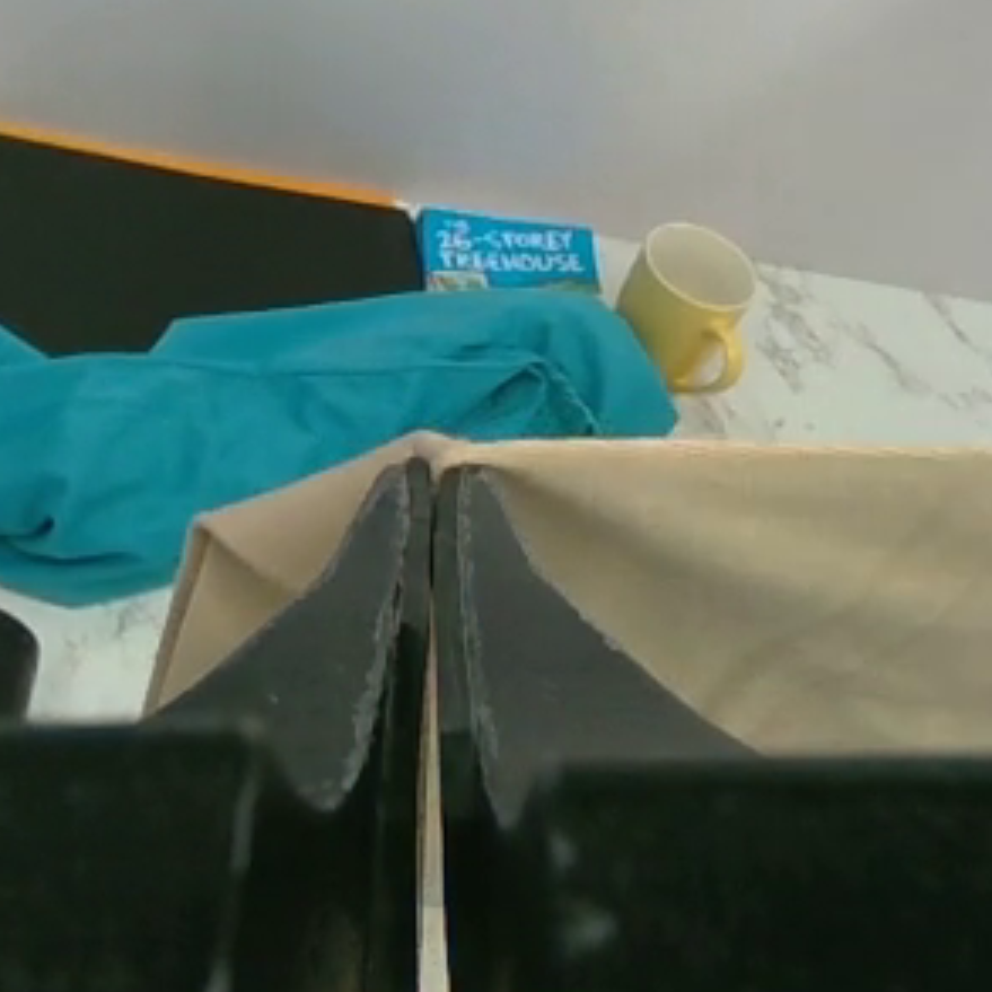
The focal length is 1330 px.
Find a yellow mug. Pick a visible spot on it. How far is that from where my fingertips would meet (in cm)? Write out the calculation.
Where the fingertips would meet: at (435, 483), depth ≈ 14.9 cm
Yellow mug: at (688, 286), depth ≈ 91.0 cm
Ahead = object depth - fingertip depth = 91.0 - 14.9 = 76.1 cm
Right of the fingertips ≈ 16.5 cm
Down from the fingertips ≈ -4.0 cm
Straight-line distance = √(ahead² + right² + down²) = √(76.1² + 16.5² + (-4.0)²) = 78.0 cm
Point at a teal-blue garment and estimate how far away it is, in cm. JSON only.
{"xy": [66, 472], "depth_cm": 67.5}
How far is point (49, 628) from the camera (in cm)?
67.6
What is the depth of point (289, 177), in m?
0.96
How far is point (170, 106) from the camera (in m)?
0.91
